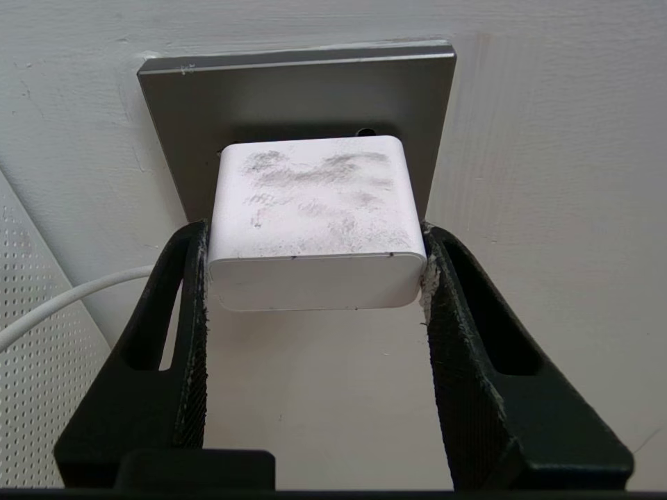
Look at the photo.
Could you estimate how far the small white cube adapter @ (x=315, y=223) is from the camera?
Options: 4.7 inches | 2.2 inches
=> 4.7 inches
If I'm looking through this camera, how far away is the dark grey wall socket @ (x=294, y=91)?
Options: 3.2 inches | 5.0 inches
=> 5.0 inches
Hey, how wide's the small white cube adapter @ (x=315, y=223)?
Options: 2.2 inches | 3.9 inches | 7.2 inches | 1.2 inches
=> 2.2 inches
